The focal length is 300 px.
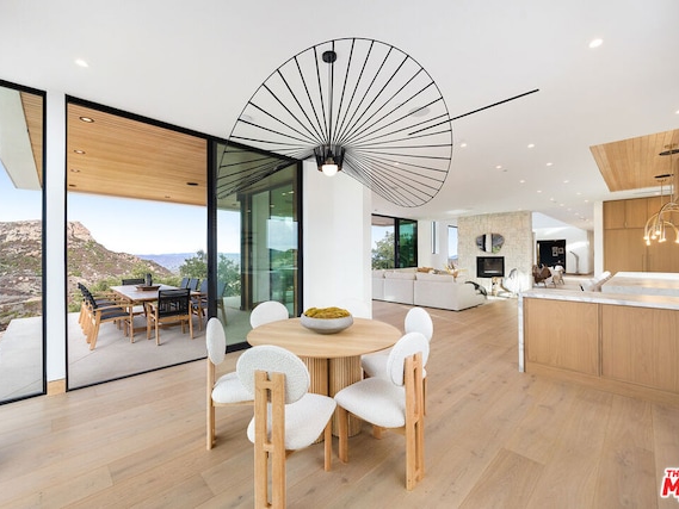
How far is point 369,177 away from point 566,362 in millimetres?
2707

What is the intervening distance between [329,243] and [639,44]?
371 centimetres

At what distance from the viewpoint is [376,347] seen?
74.3 inches

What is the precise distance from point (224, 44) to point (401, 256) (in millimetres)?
10153

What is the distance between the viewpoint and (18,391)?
264 centimetres

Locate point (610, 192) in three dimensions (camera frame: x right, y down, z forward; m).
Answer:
(6.06, -1.39, 6.84)

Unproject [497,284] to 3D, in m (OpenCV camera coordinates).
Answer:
(5.13, 0.98, 9.92)

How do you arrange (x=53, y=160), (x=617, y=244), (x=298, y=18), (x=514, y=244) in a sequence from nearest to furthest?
(x=298, y=18) → (x=53, y=160) → (x=617, y=244) → (x=514, y=244)

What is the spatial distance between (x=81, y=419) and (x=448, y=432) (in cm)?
277

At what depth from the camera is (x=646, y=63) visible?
231 cm

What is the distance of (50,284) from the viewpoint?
264 cm

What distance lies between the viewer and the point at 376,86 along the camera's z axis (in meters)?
2.57

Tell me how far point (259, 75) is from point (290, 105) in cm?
49

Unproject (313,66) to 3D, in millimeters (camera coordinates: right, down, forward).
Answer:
(-205, -1453, 2328)

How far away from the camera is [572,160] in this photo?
462 centimetres

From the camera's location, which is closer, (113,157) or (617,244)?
(113,157)

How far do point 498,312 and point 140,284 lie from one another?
7703 mm

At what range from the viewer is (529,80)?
2.53 m

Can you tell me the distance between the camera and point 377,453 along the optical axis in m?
1.94

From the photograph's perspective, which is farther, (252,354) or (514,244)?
(514,244)

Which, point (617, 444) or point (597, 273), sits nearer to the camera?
point (617, 444)

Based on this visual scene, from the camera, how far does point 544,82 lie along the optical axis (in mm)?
2562

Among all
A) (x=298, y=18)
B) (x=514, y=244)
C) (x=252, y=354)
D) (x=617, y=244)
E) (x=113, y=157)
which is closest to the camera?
(x=252, y=354)
